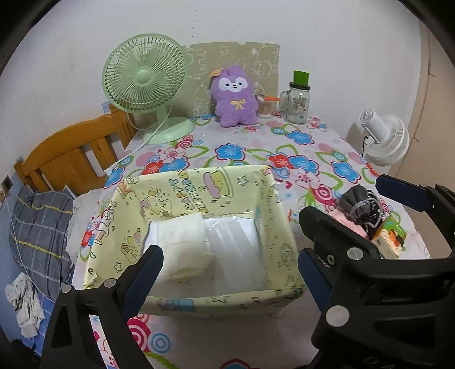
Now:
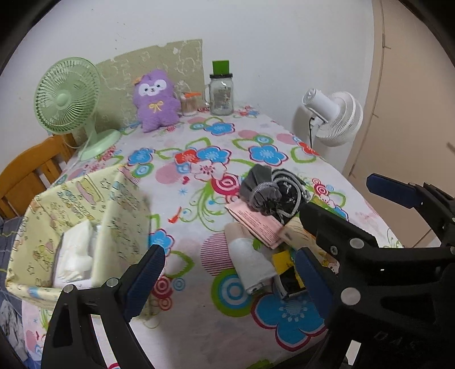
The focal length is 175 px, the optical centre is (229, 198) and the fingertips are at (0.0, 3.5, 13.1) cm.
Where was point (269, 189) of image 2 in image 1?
[366, 206]
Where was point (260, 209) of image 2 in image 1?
[356, 220]
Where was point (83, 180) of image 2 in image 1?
[215, 172]
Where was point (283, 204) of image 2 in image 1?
[370, 217]
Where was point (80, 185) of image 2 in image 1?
[208, 176]
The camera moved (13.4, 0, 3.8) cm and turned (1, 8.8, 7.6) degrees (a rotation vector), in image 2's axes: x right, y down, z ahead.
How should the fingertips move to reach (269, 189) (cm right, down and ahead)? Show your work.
Same point in image 1: (366, 206)
Lens distortion: too large to triangulate
Depth by eye ~ 20.7 cm
Right of the camera ~ 4.9 cm
Down from the camera ~ -1.1 cm
From the fingertips = (right, down, depth) - fingertips = (4.9, -1.1, 20.7) - (0.0, 3.5, 13.1) = (4.9, -4.6, 7.6) cm
Between the fingers? no
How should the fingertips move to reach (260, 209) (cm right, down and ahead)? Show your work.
Same point in image 1: (356, 220)
Lens distortion: too large to triangulate
Depth by eye ~ 22.3 cm
Right of the camera ~ 4.1 cm
Down from the camera ~ 1.5 cm
From the fingertips = (right, down, depth) - fingertips = (4.1, 1.5, 22.3) - (0.0, 3.5, 13.1) = (4.1, -2.0, 9.2) cm
Between the fingers? no
